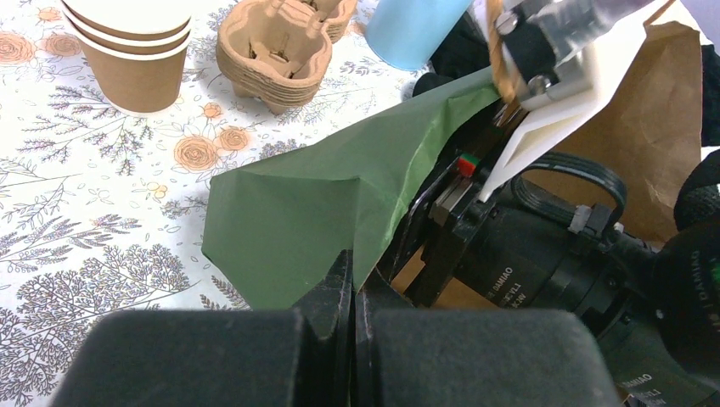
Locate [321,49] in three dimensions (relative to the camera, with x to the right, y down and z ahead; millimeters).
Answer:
(-43, -167, 384)

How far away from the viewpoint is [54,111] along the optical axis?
0.32 m

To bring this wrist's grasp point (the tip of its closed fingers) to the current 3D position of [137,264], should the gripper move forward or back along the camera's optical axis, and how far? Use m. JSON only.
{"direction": "forward", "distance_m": 0.144}

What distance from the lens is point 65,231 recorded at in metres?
0.28

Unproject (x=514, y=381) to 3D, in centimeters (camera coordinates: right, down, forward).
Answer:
(1.3, 1.5, 3.0)

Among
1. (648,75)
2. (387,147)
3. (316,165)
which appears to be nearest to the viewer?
(387,147)

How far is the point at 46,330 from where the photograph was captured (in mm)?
254

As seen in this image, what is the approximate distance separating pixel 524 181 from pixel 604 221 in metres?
0.03

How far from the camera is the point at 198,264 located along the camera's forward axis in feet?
1.02

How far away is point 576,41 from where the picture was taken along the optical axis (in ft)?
0.31

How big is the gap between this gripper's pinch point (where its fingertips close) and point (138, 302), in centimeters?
22.5

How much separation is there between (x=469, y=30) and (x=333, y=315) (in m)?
0.58

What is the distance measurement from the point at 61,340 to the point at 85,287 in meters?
0.04

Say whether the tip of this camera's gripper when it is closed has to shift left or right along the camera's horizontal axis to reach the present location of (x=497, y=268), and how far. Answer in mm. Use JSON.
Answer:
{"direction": "right", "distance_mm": 58}

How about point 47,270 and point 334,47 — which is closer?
point 47,270

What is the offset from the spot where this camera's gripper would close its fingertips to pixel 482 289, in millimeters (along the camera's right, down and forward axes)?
(54, 17, 8)

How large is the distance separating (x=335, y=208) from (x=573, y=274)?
3.66 inches

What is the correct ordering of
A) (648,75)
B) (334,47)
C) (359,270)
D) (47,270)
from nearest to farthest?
(359,270)
(648,75)
(47,270)
(334,47)

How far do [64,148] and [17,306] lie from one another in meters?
0.13

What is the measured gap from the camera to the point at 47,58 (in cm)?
33.5

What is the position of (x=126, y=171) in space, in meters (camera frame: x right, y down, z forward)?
(-0.208, -0.032, 0.320)

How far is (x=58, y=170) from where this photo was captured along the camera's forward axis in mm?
299

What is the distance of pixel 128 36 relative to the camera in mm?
252

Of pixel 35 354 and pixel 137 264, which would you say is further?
pixel 137 264

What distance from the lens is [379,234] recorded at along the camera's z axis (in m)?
0.10

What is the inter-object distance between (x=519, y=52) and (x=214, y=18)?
1.441 feet

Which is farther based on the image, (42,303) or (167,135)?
(167,135)
